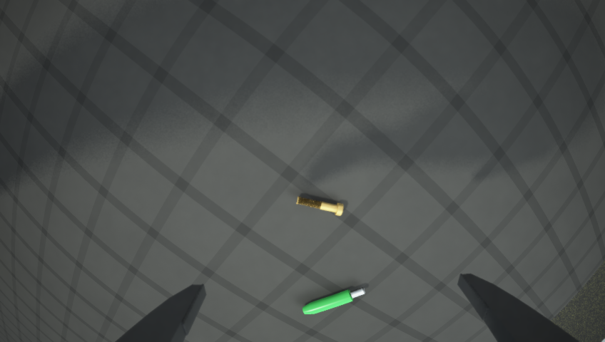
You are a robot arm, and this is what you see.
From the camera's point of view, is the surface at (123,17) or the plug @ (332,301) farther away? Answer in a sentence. Looking at the plug @ (332,301) and the surface at (123,17), the one further back is the plug @ (332,301).
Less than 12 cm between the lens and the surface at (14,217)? No.
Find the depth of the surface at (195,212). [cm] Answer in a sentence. Relative to the camera, the surface at (195,212) sits at a depth of 18.5 cm.
